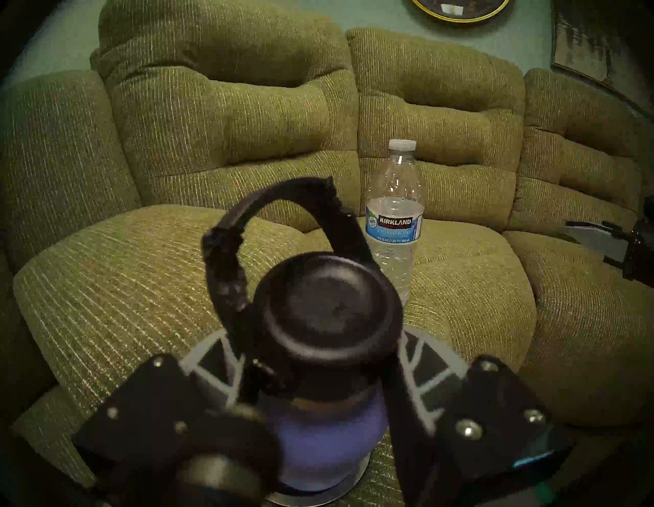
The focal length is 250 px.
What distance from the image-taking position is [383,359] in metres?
0.087

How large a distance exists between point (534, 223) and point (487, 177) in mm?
260

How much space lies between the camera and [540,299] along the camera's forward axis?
0.498 m

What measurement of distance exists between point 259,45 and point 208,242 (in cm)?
69.2

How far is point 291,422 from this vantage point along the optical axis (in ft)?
0.308

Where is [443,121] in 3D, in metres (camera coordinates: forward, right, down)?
(0.802, 0.407, -0.450)

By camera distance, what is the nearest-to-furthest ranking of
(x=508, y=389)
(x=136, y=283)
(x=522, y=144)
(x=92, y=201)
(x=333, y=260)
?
(x=508, y=389) < (x=333, y=260) < (x=136, y=283) < (x=92, y=201) < (x=522, y=144)

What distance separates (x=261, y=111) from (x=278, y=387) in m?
0.633

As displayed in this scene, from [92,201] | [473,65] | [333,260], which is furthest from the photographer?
[473,65]

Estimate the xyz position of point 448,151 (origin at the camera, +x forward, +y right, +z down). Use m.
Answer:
(0.828, 0.431, -0.354)

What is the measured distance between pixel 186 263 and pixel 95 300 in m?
0.087

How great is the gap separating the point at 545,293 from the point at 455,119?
0.640 metres

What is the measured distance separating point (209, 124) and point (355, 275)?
1.776 ft

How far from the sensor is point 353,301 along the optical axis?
0.098 m

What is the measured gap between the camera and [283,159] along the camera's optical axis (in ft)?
2.177

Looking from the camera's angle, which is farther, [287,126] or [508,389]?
[287,126]

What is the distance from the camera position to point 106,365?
0.473ft

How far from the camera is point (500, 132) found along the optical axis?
31.69 inches

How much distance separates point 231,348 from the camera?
3.57 inches

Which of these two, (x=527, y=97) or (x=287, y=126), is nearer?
(x=287, y=126)

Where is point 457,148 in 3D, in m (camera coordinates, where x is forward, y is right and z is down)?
(0.823, 0.463, -0.364)

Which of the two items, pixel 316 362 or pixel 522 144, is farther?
pixel 522 144

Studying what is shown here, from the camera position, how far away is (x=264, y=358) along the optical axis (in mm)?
86
